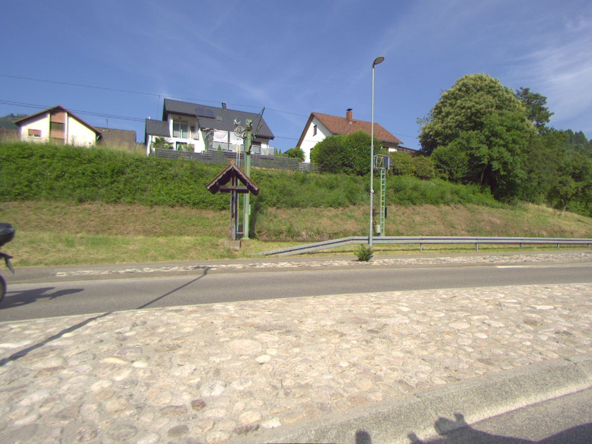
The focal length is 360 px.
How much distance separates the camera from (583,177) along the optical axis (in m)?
48.2

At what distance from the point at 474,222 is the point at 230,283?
33.6 metres

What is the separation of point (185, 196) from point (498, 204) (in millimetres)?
34262

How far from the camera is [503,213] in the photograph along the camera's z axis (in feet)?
127

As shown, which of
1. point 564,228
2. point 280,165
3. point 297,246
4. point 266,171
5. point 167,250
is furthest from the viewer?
point 564,228

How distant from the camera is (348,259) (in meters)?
12.2

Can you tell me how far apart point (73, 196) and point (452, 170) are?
38340mm

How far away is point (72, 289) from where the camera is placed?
6969 mm

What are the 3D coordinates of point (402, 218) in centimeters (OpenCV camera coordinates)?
(966, -34, 3292)

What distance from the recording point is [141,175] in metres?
28.2

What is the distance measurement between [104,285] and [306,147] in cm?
4555

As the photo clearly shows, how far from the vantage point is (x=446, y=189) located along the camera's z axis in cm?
3958

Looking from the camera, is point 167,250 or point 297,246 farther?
point 297,246

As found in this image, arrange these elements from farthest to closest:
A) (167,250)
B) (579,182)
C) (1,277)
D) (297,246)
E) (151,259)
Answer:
(579,182)
(297,246)
(167,250)
(151,259)
(1,277)

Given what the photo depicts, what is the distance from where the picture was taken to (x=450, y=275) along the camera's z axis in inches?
381

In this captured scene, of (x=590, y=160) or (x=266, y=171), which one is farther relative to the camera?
(x=590, y=160)

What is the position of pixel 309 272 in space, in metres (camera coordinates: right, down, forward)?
(0.36, 1.30, 9.74)

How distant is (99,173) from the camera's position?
2725cm

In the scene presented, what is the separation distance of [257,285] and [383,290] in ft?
8.81

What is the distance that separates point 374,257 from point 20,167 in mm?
25250

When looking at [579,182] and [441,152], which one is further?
[579,182]

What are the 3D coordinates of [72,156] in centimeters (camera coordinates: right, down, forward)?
(-1670, -469, 2761)

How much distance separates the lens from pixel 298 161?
37.3 meters
